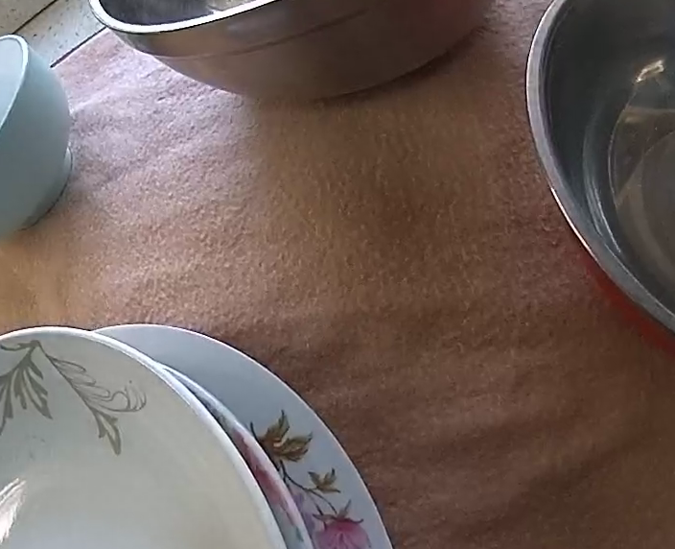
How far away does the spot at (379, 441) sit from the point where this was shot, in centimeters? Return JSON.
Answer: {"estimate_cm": 16.0}
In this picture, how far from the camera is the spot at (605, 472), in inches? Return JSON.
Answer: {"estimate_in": 5.4}
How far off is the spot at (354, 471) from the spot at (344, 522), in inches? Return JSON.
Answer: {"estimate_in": 0.5}
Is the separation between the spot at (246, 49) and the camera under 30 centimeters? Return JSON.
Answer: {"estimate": true}
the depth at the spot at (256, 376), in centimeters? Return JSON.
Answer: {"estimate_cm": 15.8}
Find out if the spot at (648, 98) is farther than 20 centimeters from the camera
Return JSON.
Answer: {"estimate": false}
